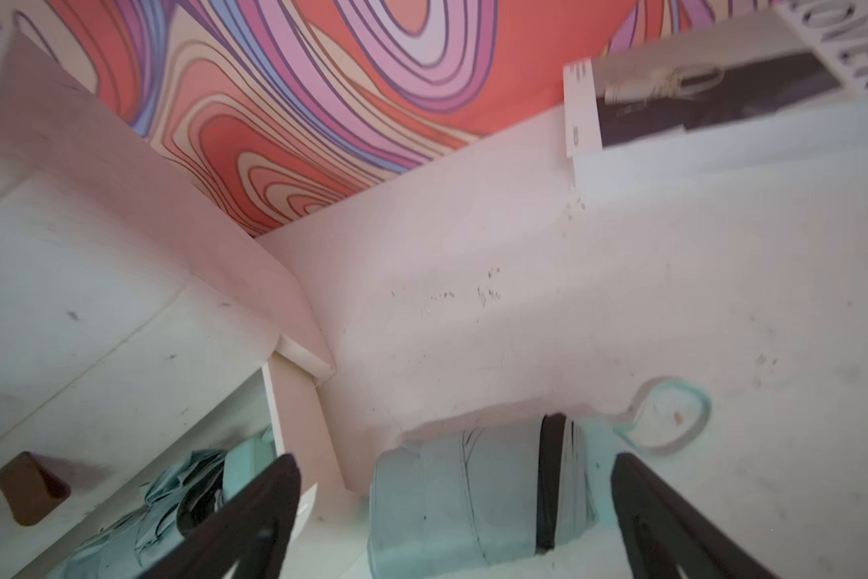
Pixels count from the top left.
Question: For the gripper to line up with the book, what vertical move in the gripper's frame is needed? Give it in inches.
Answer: 4.2 inches up

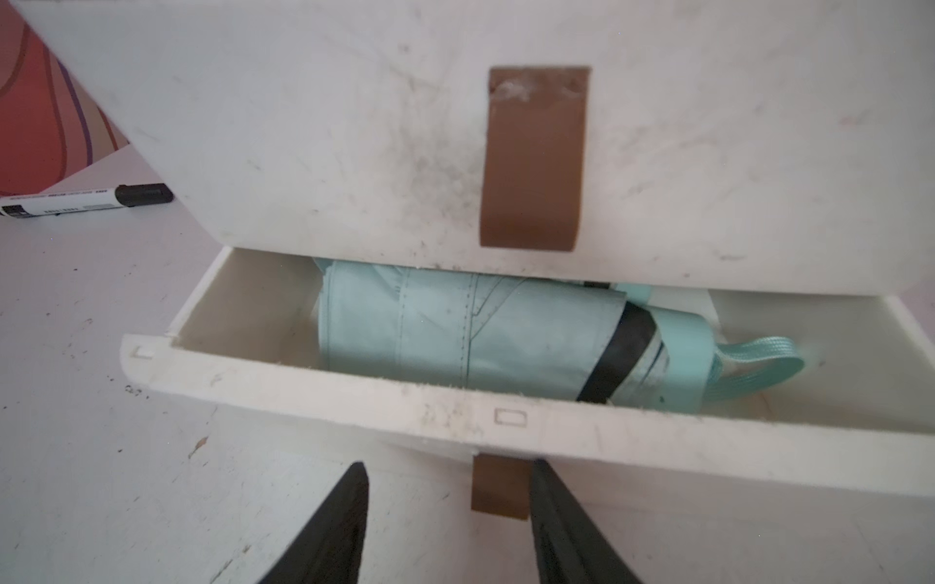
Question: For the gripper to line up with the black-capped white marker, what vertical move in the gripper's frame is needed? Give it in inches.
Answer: 1.3 inches up

